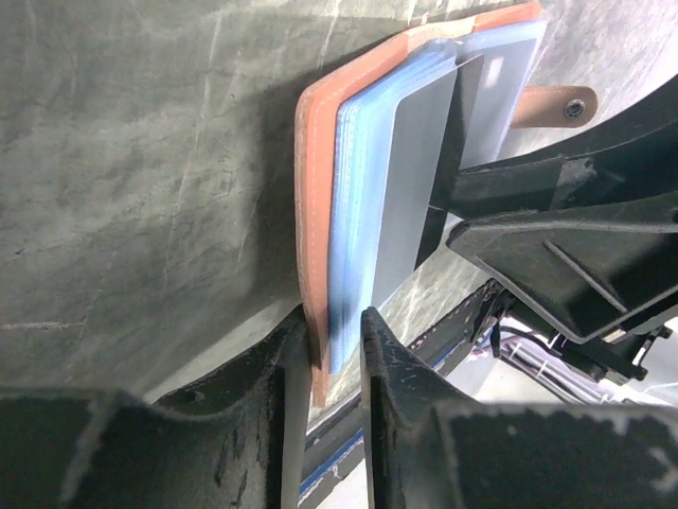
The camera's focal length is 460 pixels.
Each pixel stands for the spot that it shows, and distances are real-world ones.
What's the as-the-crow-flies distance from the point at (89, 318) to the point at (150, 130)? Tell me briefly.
roughly 1.7 inches
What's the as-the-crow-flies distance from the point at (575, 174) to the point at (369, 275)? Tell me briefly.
roughly 4.1 inches
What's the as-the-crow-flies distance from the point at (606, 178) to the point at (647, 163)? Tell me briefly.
roughly 0.7 inches
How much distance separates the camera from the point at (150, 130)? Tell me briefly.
Roughly 3.5 inches.
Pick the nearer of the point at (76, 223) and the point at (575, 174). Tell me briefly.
Should be the point at (76, 223).
